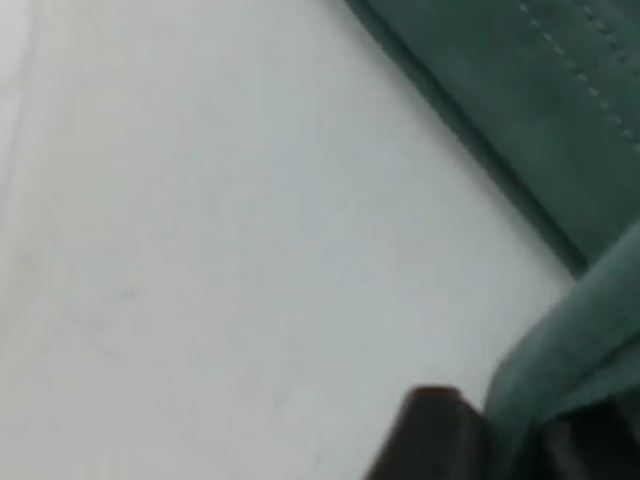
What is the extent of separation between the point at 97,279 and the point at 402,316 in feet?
0.164

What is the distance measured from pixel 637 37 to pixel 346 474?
75 mm

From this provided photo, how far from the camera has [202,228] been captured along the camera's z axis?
0.667 ft

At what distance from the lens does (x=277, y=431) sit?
0.667 feet

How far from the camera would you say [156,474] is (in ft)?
0.704

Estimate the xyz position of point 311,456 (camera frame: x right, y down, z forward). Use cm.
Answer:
(-0.1, 3.1, 20.1)

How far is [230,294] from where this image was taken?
0.666 ft

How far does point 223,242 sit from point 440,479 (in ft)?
0.352

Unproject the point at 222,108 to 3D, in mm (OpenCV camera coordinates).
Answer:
(-14, -19, 198)

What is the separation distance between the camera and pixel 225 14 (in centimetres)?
19.6

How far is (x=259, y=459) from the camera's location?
0.675 feet

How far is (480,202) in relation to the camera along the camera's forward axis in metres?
0.182

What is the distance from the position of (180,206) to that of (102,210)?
0.014m

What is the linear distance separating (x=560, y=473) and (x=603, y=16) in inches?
3.20

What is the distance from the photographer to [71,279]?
0.708 ft

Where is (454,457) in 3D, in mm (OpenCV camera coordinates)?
(10, 16, 102)

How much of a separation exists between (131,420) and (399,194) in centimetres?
5.8

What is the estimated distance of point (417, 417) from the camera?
4.30 inches
